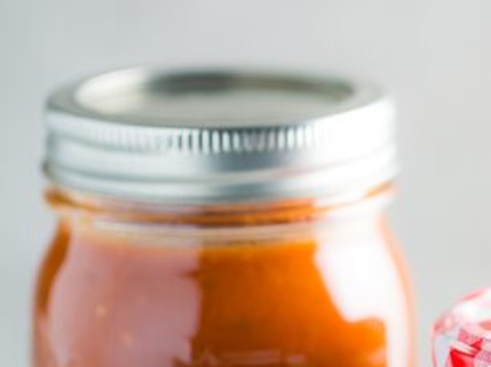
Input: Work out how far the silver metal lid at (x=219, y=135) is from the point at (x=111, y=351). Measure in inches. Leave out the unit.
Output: 2.0
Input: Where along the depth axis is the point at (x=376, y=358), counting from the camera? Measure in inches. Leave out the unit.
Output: 20.9
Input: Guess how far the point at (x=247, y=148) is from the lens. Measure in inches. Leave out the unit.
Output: 20.0
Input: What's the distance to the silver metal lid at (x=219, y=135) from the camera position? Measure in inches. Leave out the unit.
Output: 20.0
